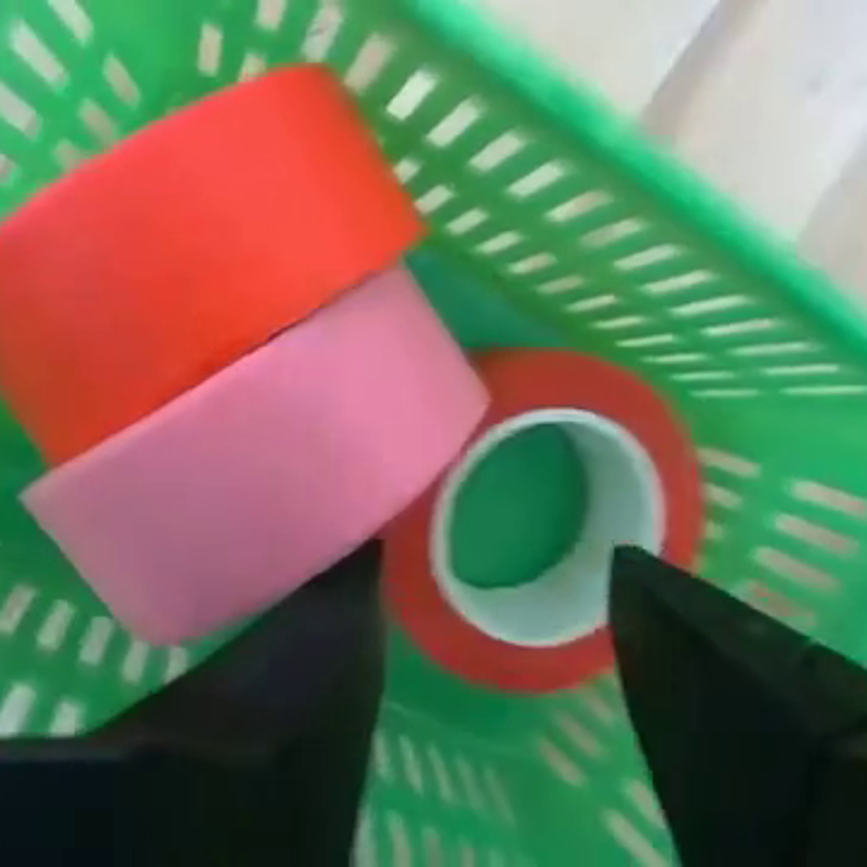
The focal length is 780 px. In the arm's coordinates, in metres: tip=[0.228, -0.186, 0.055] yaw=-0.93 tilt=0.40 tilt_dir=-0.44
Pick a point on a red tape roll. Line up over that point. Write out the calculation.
Red tape roll: at (543, 521)
Spot straight below the gripper: (359, 473)
Offset right in the picture ≈ 0.036 m
Offset up in the picture ≈ -0.010 m
Picture right, in the arm's axes = (cos(yaw), sin(yaw)) = (cos(-0.93), sin(-0.93)) = (0.598, -0.802)
Picture up, in the arm's axes = (-sin(yaw), cos(yaw)) = (0.802, 0.598)
Move = offset right × picture right + offset up × picture up = 0.036 × (0.598, -0.802) + (-0.010) × (0.802, 0.598) = (0.014, -0.035) m
Target = tip + move = (0.228, -0.186) + (0.014, -0.035) = (0.242, -0.221) m
Length of the move = √(0.014² + (-0.035)²) = 0.038 m
Lined up before moving (within 0.02 m)? 0.038 ≥ 0.02, so no
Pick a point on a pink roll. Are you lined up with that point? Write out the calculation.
Pink roll: at (254, 446)
Spot straight below the gripper: (359, 473)
Offset right in the picture ≈ -0.034 m
Offset up in the picture ≈ 0.022 m
Picture right, in the arm's axes = (cos(yaw), sin(yaw)) = (cos(-0.93), sin(-0.93)) = (0.598, -0.802)
Picture up, in the arm's axes = (-sin(yaw), cos(yaw)) = (0.802, 0.598)
Move = offset right × picture right + offset up × picture up = -0.034 × (0.598, -0.802) + 0.022 × (0.802, 0.598) = (-0.003, 0.040) m
Target = tip + move = (0.228, -0.186) + (-0.003, 0.040) = (0.225, -0.146) m
Length of the move = √((-0.003)² + 0.040²) = 0.040 m
Lined up (within 0.02 m)? 0.040 ≥ 0.02, so no
